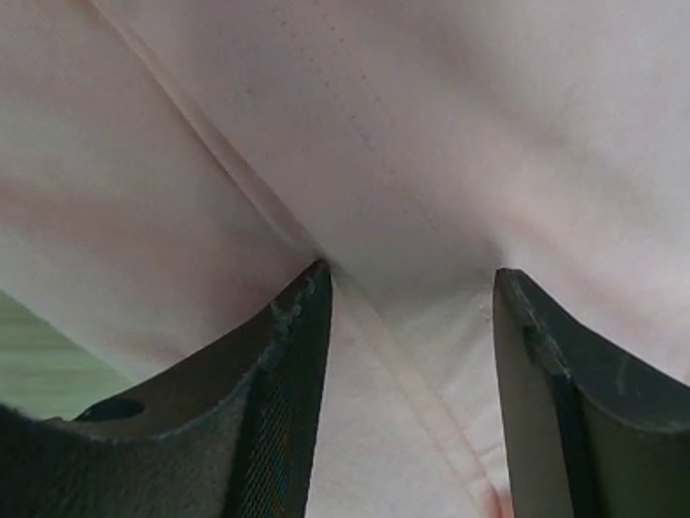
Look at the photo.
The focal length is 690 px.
the pink cloth located at <631, 37> forward distance from tips along the gripper's axis - 1.8 inches.
the pink cloth located at <631, 37> L/R of the fingertips - Right.
